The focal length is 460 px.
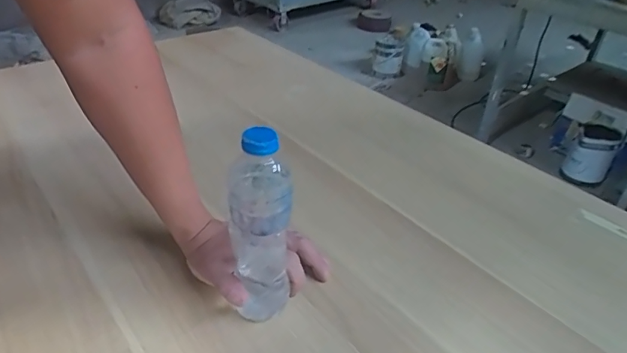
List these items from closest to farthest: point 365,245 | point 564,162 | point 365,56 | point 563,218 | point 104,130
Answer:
point 104,130, point 365,245, point 563,218, point 564,162, point 365,56

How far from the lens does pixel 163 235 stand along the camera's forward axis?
23.58 inches

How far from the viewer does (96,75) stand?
16.27 inches

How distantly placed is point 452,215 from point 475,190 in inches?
3.83

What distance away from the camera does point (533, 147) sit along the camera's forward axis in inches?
91.30

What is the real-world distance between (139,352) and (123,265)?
0.130 m

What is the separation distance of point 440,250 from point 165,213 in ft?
1.172

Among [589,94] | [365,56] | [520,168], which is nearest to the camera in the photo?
[520,168]

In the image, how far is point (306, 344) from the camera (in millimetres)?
475

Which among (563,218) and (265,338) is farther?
(563,218)

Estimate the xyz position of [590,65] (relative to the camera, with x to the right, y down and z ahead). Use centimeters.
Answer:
(143.8, -57.7, 236.6)

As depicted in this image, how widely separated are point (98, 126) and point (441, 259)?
439mm

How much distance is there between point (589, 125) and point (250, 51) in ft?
5.276

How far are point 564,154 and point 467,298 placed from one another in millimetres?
1934

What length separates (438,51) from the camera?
230.6 cm

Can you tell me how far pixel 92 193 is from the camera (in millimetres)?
659

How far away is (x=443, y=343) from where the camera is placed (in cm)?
48.5

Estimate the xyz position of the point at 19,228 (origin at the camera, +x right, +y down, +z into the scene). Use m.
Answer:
(-0.386, 0.068, 0.599)

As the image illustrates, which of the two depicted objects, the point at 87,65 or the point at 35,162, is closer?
the point at 87,65

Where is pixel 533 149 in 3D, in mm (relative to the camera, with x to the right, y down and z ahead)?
(1114, -138, 2314)

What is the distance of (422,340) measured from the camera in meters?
0.486

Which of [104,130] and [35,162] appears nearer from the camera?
[104,130]

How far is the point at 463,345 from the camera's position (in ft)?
1.584
